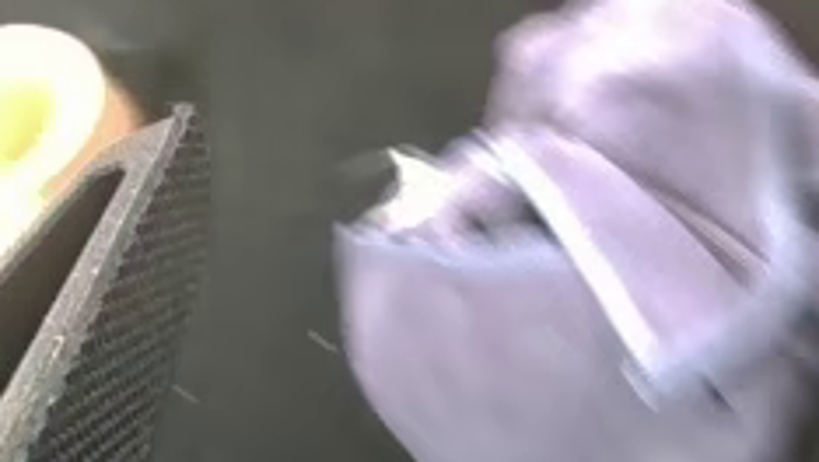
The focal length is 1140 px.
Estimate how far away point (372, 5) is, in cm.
36.8
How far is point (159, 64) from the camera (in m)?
0.37
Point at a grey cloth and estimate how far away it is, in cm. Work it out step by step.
Location: (621, 271)
Edge pixels: (473, 138), (804, 419)
Apparent span = sqrt((804 - 473)^2 + (419 - 138)^2) = 434 px
Physical span ≈ 10.6 cm
Depth = focal length * physical span / apparent span = 1140 * 10.6 / 434 = 27.8 cm
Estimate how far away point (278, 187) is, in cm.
34.6
